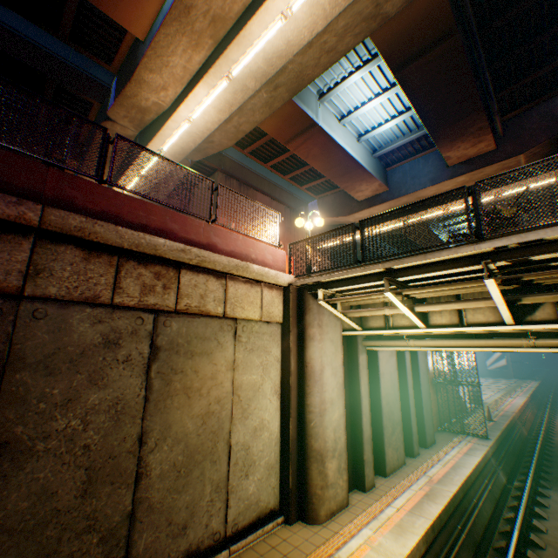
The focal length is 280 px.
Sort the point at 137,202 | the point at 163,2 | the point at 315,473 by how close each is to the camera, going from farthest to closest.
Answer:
the point at 163,2, the point at 315,473, the point at 137,202

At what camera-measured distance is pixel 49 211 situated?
443 centimetres

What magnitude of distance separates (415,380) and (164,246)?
12.4 metres

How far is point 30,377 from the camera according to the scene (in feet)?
13.5

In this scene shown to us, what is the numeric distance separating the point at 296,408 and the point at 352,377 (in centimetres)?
265

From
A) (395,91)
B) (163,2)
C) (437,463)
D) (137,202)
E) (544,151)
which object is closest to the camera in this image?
(137,202)

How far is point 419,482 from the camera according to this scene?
8961 mm

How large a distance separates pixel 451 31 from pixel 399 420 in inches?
527

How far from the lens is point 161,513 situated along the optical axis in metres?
5.07

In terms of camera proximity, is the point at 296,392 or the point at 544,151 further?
the point at 544,151

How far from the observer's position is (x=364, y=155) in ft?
51.5

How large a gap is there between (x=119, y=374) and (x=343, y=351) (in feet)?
21.9

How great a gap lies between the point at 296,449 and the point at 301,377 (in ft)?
5.82

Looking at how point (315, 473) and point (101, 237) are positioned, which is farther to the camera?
point (315, 473)

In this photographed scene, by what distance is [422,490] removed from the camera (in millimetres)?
8492

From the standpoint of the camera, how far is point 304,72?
9.29m

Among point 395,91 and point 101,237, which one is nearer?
point 101,237

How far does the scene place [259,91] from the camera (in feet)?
32.7

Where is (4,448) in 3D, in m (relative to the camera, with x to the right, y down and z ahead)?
(-3.76, 2.33, 3.83)

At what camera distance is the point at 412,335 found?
9.07m

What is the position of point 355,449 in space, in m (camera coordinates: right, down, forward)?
(2.39, 5.35, 8.76)

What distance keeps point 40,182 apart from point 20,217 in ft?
2.97

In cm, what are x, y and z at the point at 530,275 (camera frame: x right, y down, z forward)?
(455, -6, 505)
